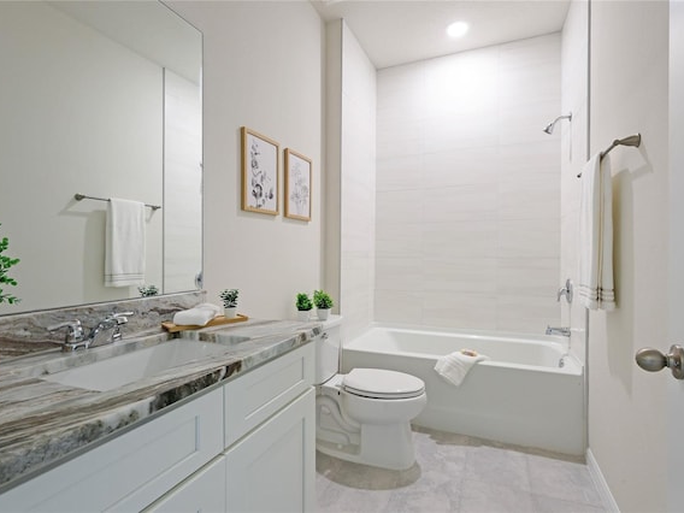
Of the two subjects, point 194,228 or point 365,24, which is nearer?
point 194,228

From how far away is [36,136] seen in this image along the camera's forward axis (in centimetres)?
100

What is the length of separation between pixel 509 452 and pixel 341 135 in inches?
91.3

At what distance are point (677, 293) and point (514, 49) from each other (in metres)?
2.93

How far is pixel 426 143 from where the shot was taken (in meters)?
3.16

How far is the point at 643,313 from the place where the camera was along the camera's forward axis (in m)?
1.24

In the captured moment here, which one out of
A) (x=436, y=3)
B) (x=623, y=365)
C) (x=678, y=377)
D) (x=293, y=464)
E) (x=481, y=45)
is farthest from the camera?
(x=481, y=45)

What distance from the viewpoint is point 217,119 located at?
5.36 ft

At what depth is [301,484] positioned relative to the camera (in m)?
1.25

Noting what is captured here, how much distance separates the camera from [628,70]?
1411mm

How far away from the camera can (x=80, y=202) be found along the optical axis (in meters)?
1.10

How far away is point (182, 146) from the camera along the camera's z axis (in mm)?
1443

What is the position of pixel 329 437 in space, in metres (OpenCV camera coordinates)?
(-0.07, 1.07, 2.14)

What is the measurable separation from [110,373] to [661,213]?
171cm

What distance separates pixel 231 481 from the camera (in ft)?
2.94

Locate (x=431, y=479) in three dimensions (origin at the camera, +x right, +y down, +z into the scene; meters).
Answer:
(0.46, 1.14, 1.84)

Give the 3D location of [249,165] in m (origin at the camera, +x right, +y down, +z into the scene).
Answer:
(-0.46, -0.46, 1.82)

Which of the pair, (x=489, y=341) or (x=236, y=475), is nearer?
(x=236, y=475)

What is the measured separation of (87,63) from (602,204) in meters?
1.99

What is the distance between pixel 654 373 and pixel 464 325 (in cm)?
187

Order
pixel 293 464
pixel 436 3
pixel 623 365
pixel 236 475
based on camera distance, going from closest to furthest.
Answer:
1. pixel 236 475
2. pixel 293 464
3. pixel 623 365
4. pixel 436 3

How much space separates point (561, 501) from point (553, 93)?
2.72 metres
